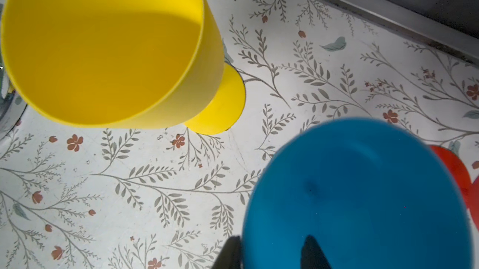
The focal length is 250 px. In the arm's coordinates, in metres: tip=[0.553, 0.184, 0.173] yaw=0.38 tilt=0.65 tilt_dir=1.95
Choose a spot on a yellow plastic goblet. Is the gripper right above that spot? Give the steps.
Yellow plastic goblet: pixel (115, 8)
Spot straight below the gripper: (269, 249)
Offset right in the image ≈ -0.084 m
Offset up in the image ≈ 0.108 m
Image right, in the arm's axes = (cos(yaw), sin(yaw)) = (cos(0.38), sin(0.38)) = (0.929, 0.371)
Image up, in the arm's axes = (-sin(yaw), cos(yaw)) = (-0.371, 0.929)
Move = offset right × image right + offset up × image up = -0.084 × (0.929, 0.371) + 0.108 × (-0.371, 0.929) = (-0.118, 0.069) m
Target = tip + move = (0.553, 0.184) + (-0.118, 0.069) = (0.435, 0.253) m
Length of the move = √((-0.118)² + 0.069²) = 0.137 m
Lined up (within 0.02 m)? 0.137 ≥ 0.02, so no
